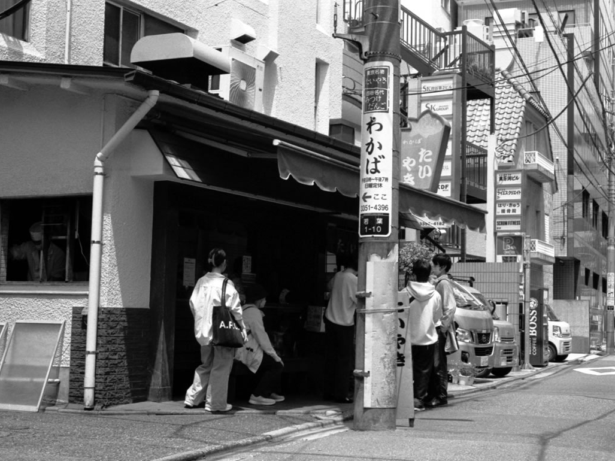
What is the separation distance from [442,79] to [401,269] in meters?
6.28

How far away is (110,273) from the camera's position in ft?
32.4

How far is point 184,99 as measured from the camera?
9537 mm

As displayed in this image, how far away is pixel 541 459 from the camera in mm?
7084

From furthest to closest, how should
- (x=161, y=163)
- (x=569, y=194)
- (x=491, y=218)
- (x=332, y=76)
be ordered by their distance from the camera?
(x=569, y=194) → (x=491, y=218) → (x=332, y=76) → (x=161, y=163)

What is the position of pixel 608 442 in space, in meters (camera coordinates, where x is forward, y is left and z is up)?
(8.22, -2.95, -2.08)

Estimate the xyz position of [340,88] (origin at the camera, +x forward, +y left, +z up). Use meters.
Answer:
(18.54, -0.72, 3.12)

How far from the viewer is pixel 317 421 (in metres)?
9.36

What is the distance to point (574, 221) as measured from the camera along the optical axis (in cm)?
4147

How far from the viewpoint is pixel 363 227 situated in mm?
8881

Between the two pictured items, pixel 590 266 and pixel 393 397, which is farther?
pixel 590 266

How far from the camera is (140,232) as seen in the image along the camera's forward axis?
10268 millimetres

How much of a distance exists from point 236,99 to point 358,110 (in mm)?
7768

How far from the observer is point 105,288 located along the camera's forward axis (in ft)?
32.3

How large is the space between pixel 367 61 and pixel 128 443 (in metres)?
4.62

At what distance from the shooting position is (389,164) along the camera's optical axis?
29.0 ft

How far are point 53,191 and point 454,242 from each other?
64.4 feet

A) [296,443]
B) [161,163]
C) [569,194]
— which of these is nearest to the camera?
[296,443]

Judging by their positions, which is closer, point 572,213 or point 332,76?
point 332,76

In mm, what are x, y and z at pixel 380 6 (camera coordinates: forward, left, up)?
(9065, -786, 2405)

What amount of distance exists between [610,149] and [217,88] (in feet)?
104

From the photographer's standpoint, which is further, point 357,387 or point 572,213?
point 572,213

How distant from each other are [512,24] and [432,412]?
33278mm
